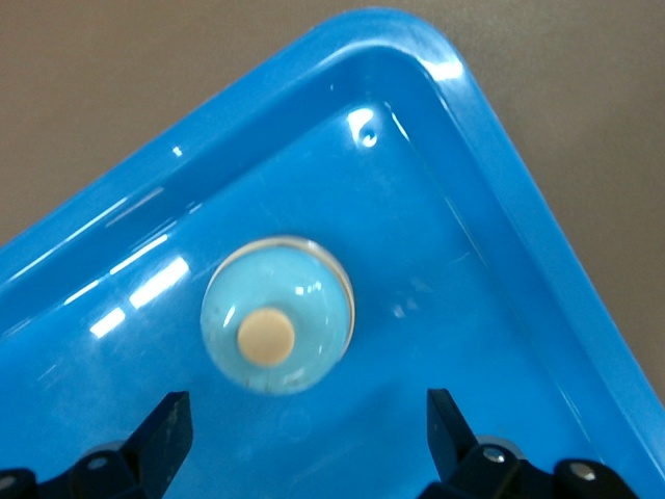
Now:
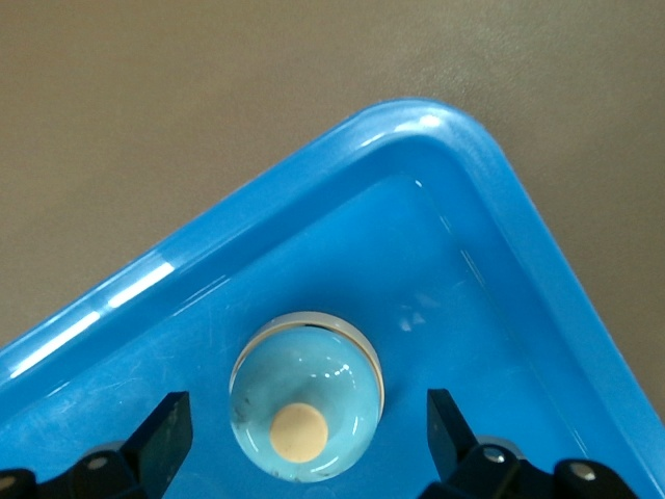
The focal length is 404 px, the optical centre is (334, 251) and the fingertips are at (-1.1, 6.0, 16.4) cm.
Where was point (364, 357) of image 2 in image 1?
[337, 280]
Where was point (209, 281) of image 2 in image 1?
[180, 204]
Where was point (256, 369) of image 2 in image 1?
[227, 282]
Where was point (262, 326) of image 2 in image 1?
[236, 250]
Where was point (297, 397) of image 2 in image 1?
[265, 304]
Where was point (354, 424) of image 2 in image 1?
[322, 337]
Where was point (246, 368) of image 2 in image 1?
[218, 282]
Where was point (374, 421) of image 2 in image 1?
[343, 337]
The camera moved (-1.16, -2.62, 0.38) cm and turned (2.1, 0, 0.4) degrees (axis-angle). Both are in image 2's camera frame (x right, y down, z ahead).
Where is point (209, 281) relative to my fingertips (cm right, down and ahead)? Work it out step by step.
In image 1: (180, 204)
Lens distortion: small
Without the rotation = (180, 204) rotated by (-2.1, 0, -0.4) degrees = (180, 220)
Disparity in y = 220 − 281 = -61 px
Pixels from centre = 220 − 251 = -31 px
Depth = (focal length × move down − pixels from centre × move ahead) ÷ disparity = (404 × (-2.62) − (-31) × 0.38) ÷ (-61) = (-1058.48 − (-11.78)) ÷ (-61) = -1046.7 ÷ (-61) = 17.2 cm
Right of the camera = (x − centre x) × depth ÷ focal length = (209 − 334) × 17.2 ÷ 404 = -5.3 cm
Down from the camera = (y − centre y) × depth ÷ focal length = (281 − 251) × 17.2 ÷ 404 = 1.3 cm
From the fingertips = (right, down, depth) − fingertips = (-5.3, 1.3, 17.2) − (-1.1, 6.0, 16.4) = (-4.2, -4.7, 0.8) cm
Would closing now pinch that exact spot? no
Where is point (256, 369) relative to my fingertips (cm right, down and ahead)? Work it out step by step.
In image 1: (227, 282)
Lens distortion: small
Without the rotation = (227, 282) rotated by (-2.1, 0, -0.4) degrees = (227, 298)
Disparity in y = 298 − 369 = -71 px
Pixels from centre = 298 − 251 = 47 px
Depth = (focal length × move down − pixels from centre × move ahead) ÷ disparity = (404 × (-2.62) − 47 × 0.38) ÷ (-71) = (-1058.48 − 17.86) ÷ (-71) = -1076.34 ÷ (-71) = 15.2 cm
Right of the camera = (x − centre x) × depth ÷ focal length = (256 − 334) × 15.2 ÷ 404 = -2.9 cm
Down from the camera = (y − centre y) × depth ÷ focal length = (369 − 251) × 15.2 ÷ 404 = 4.4 cm
From the fingertips = (right, down, depth) − fingertips = (-2.9, 4.4, 15.2) − (-1.1, 6.0, 16.4) = (-1.8, -1.6, -1.2) cm
Would closing now pinch that exact spot? maybe
